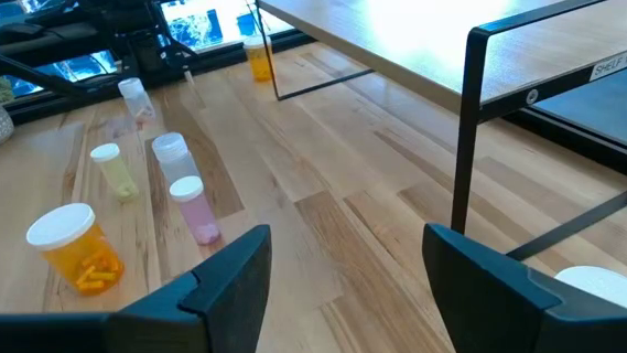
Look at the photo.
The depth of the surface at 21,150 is 53.9 cm.
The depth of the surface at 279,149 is 44.2 cm.
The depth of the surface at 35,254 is 34.6 cm.
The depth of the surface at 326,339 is 23.7 cm.
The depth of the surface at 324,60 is 67.6 cm.
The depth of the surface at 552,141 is 37.8 cm.
